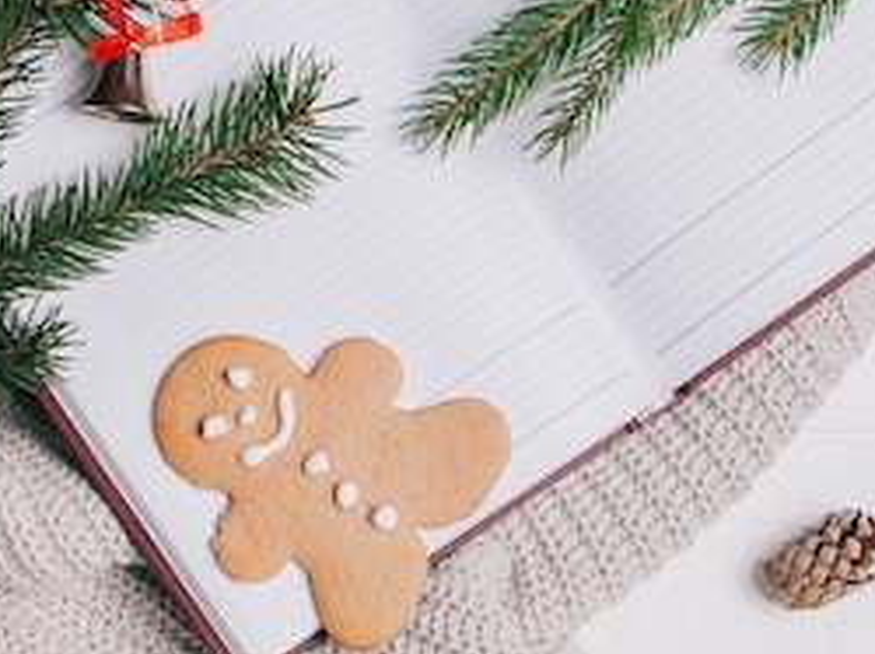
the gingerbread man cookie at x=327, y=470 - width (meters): 0.091
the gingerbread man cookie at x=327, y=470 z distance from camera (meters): 0.730
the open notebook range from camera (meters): 0.739
